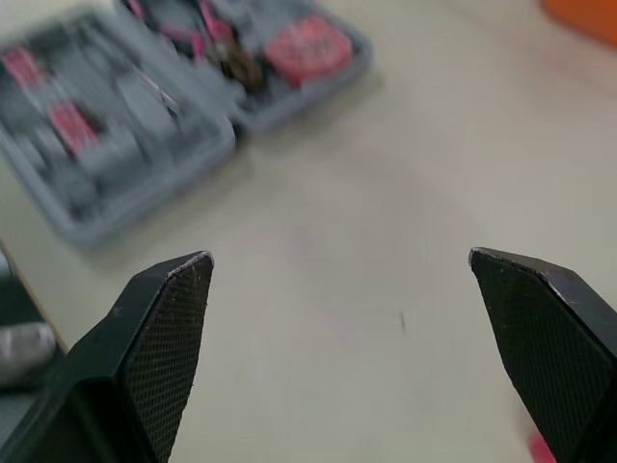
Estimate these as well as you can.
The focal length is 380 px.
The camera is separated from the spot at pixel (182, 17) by two hundred ninety-nine millimetres.
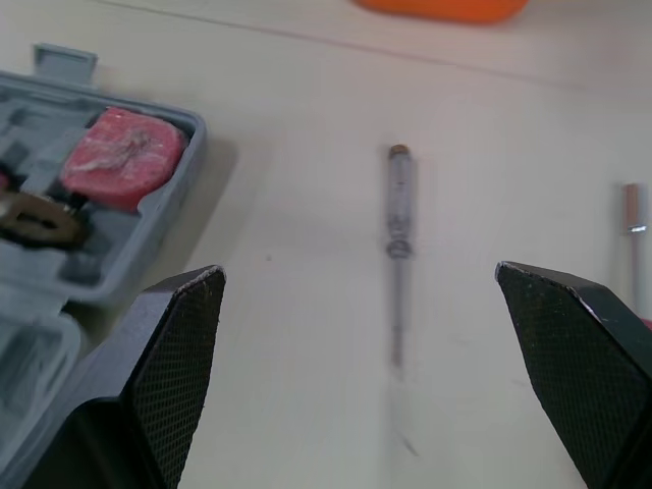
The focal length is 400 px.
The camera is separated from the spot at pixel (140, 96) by two hundred fifty-one millimetres.
